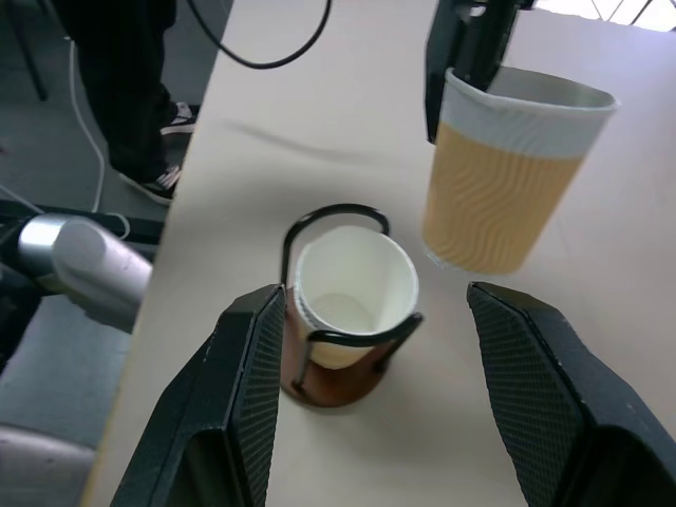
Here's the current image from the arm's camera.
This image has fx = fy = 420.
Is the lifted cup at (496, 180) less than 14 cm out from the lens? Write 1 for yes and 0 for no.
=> 0
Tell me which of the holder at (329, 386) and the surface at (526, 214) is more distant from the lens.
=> Between the holder at (329, 386) and the surface at (526, 214), the more distant from the lens is the holder at (329, 386).
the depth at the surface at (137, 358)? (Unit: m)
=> The surface at (137, 358) has a depth from the camera of 0.297 m.
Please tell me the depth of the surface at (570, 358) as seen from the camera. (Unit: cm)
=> The surface at (570, 358) sits 6.6 cm from the camera.
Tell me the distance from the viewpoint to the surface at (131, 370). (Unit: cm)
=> The estimated depth of the surface at (131, 370) from the camera is 29.2 cm.
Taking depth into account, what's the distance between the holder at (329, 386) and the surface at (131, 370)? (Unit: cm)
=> A straight line from the holder at (329, 386) to the surface at (131, 370) would be 13.9 cm long.
